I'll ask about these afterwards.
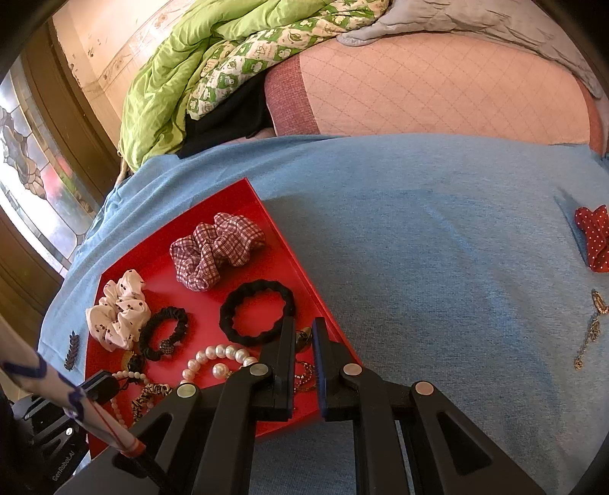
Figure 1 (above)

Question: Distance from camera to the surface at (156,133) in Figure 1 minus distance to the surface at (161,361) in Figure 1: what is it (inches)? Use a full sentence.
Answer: The depth gap between the surface at (161,361) in Figure 1 and the farther surface at (156,133) in Figure 1 is 9.9 inches.

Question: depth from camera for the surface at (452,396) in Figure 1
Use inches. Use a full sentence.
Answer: The camera sees the surface at (452,396) in Figure 1 at a depth of 3.7 inches.

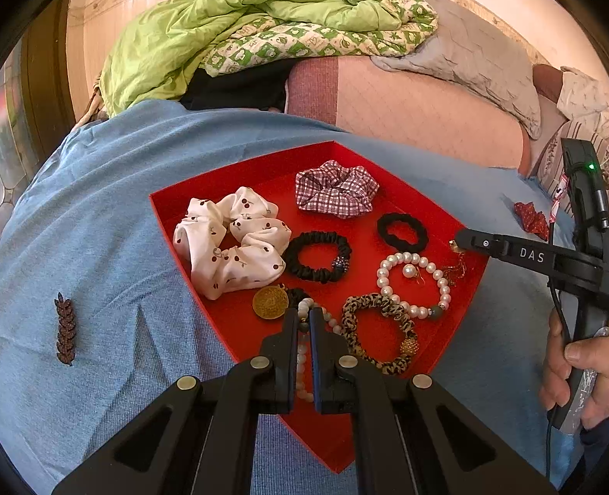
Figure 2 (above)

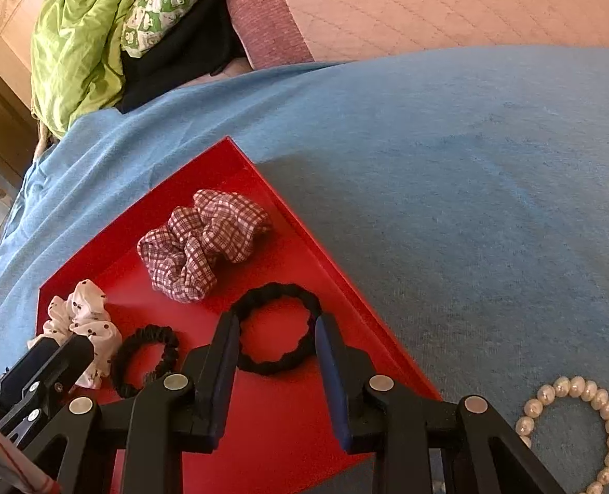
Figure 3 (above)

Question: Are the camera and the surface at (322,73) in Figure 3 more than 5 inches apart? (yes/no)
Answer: yes

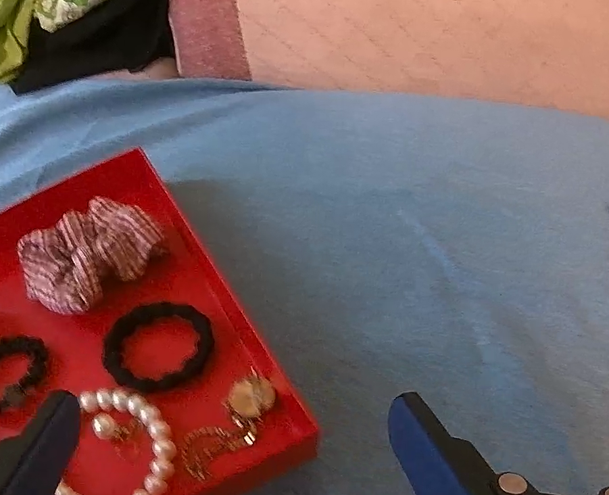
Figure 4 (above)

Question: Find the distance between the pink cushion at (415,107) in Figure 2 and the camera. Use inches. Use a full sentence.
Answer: Seen from the camera, the pink cushion at (415,107) in Figure 2 lies at a depth of 16.9 inches.

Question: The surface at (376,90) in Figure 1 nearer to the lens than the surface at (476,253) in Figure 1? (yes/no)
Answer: no

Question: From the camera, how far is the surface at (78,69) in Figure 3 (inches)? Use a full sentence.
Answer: Seen from the camera, the surface at (78,69) in Figure 3 lies at a depth of 14.3 inches.

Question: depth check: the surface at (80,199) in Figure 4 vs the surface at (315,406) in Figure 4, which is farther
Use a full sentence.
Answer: Between the surface at (80,199) in Figure 4 and the surface at (315,406) in Figure 4, the greater distance from the camera belongs to the surface at (80,199) in Figure 4.

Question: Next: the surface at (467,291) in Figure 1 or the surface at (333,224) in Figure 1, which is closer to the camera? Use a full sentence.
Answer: In the depth comparison of the surface at (467,291) in Figure 1 and the surface at (333,224) in Figure 1, the closer one is the surface at (467,291) in Figure 1.

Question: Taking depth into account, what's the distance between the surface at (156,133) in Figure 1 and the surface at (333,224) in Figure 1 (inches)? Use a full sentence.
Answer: Measured in 3D, the distance from the surface at (156,133) in Figure 1 to the surface at (333,224) in Figure 1 is 19.7 inches.

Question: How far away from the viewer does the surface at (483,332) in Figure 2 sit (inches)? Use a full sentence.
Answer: The surface at (483,332) in Figure 2 is at a depth of 6.2 inches.

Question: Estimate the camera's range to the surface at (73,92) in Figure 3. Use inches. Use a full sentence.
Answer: The distance between the lens and the surface at (73,92) in Figure 3 is 15.2 inches.

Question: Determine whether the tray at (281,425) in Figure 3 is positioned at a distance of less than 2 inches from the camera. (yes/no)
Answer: no

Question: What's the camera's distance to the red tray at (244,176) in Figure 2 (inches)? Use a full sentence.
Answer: The range from the camera to the red tray at (244,176) in Figure 2 is 9.3 inches.

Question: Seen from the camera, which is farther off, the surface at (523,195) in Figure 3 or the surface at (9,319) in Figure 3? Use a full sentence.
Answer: Between the surface at (523,195) in Figure 3 and the surface at (9,319) in Figure 3, the object deeper in the scene is the surface at (9,319) in Figure 3.

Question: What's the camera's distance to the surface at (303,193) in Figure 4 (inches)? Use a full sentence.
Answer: The surface at (303,193) in Figure 4 lies at roughly 11.2 inches from the camera.

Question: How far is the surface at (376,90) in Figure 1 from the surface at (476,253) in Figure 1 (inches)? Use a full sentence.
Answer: Measured point to point, the surface at (376,90) in Figure 1 and the surface at (476,253) in Figure 1 are 12.1 inches apart.

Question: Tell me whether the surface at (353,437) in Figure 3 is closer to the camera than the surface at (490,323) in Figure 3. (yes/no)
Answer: yes

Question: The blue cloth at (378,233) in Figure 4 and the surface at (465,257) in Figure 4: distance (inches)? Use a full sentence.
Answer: The straight-line distance between the blue cloth at (378,233) in Figure 4 and the surface at (465,257) in Figure 4 is 2.2 inches.

